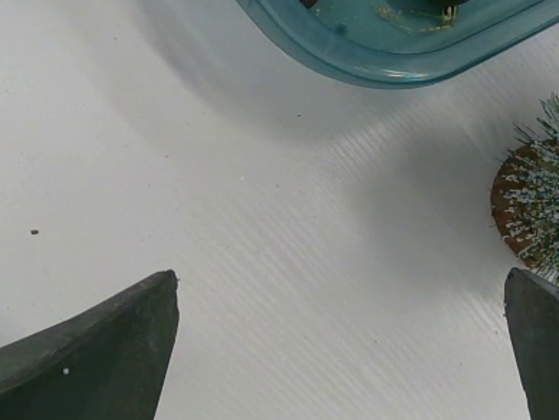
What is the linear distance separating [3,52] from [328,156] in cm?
18.2

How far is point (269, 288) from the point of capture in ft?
1.067

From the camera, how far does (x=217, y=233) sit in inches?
12.72

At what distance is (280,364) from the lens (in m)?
0.323

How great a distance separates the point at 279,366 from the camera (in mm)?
323

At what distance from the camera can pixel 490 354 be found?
34.5 centimetres

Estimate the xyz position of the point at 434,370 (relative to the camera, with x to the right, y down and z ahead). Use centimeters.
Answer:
(9.6, 10.0, 33.8)

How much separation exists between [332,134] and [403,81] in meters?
0.083

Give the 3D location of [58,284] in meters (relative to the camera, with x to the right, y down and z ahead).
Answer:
(-0.115, 0.039, 0.308)

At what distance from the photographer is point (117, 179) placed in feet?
1.040

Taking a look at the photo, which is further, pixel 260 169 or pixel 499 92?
pixel 499 92

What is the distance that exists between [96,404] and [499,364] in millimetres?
304

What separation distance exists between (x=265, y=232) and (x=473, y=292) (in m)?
0.138

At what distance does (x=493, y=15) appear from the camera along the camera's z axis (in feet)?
1.177

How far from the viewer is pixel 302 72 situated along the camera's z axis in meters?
0.338

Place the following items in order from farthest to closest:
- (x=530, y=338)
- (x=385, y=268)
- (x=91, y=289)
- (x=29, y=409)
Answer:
1. (x=385, y=268)
2. (x=91, y=289)
3. (x=530, y=338)
4. (x=29, y=409)

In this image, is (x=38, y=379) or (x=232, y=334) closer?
(x=38, y=379)

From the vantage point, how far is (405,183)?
0.344 m

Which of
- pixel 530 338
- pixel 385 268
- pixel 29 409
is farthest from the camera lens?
pixel 385 268

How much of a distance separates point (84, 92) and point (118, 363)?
0.235 meters

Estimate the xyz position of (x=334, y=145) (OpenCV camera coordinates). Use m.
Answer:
(0.033, -0.038, 0.338)

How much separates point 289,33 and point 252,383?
19.0 cm

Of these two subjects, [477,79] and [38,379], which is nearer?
[38,379]
